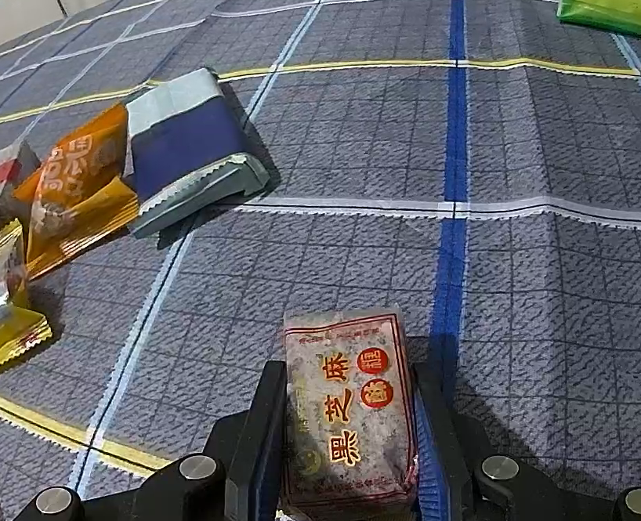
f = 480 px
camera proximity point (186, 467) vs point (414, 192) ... point (186, 467)
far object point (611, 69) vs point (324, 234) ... point (611, 69)
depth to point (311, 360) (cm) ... 11
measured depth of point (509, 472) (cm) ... 8
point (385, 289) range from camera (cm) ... 15
